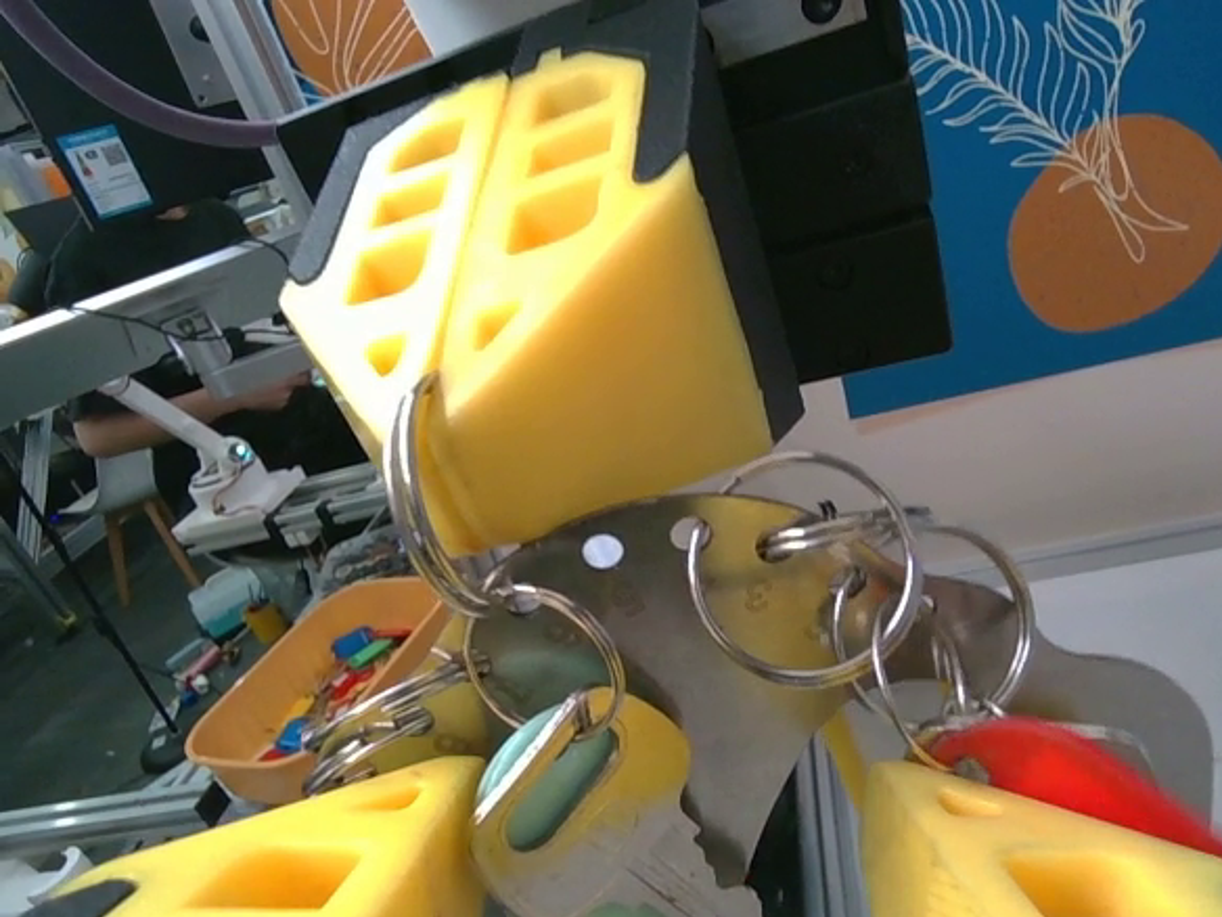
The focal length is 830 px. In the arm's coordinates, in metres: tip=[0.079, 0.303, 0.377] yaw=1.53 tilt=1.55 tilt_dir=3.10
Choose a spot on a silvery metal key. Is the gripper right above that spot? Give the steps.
Silvery metal key: at (643, 832)
Spot straight below the gripper: (677, 796)
Gap right in the picture ≈ -0.004 m
Gap up in the picture ≈ -0.002 m
Picture right, in the arm's axes = (cos(yaw), sin(yaw)) = (cos(1.53), sin(1.53)) = (0.041, 0.999)
Picture up, in the arm's axes = (-sin(yaw), cos(yaw)) = (-0.999, 0.041)
Move = gap right × picture right + gap up × picture up = -0.004 × (0.041, 0.999) + (-0.002) × (-0.999, 0.041) = (0.002, -0.004) m
Goal = tip + move = (0.079, 0.303) + (0.002, -0.004) = (0.081, 0.299) m
Distance to move = √(0.002² + (-0.004)²) = 0.004 m
Lined up (within 0.02 m)? 0.004 < 0.02, so yes
